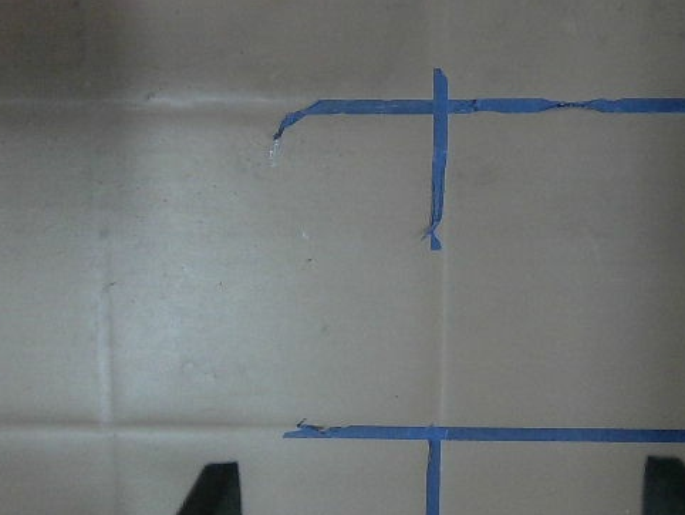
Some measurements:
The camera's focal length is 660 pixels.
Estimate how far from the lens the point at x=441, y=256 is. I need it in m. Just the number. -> 0.468
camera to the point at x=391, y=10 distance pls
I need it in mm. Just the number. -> 445
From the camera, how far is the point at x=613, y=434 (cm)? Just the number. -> 47.5
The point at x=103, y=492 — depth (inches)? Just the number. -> 20.4
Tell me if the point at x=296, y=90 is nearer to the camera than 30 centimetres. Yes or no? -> No.
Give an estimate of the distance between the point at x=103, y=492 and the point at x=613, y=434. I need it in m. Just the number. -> 0.385
